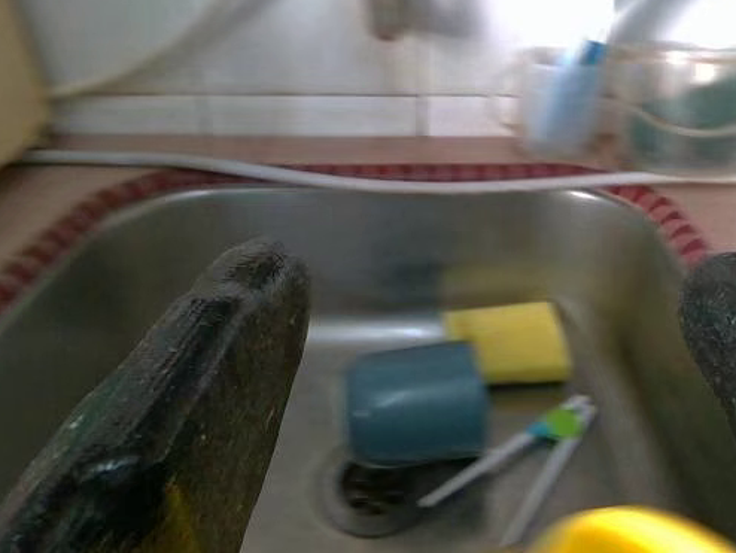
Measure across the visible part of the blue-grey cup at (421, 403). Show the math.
Real span ≈ 9.1 cm
Opposite edges: (346, 414), (487, 395)
Apparent span = √((487 - 346)² + (414 - 395)²) = 142 px
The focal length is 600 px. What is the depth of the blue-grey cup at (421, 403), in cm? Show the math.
Depth = focal length · real span / apparent span = 600 · 9.1 / 142 = 38.5 cm
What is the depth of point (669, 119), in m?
0.42
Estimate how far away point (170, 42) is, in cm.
46.8
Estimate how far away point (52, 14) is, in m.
0.46
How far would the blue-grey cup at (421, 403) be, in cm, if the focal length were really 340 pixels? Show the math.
Depth = focal length · real span / apparent span = 340 · 9.1 / 142 = 21.8 cm
